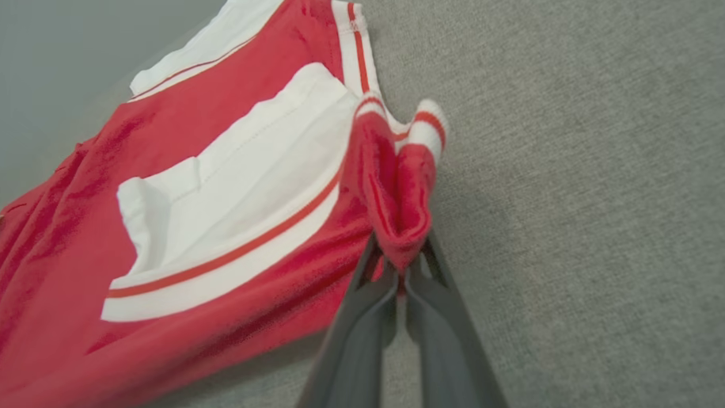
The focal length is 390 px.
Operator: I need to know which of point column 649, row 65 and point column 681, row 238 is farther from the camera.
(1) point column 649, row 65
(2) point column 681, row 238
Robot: (1) point column 649, row 65
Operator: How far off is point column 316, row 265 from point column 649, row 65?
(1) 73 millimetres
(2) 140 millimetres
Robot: (2) 140 millimetres
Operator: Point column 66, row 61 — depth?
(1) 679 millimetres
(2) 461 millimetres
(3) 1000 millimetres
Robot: (1) 679 millimetres
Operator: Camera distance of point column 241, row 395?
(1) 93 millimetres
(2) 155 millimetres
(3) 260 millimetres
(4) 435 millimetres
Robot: (2) 155 millimetres
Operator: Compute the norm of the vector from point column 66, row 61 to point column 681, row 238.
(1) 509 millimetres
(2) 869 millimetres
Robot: (2) 869 millimetres
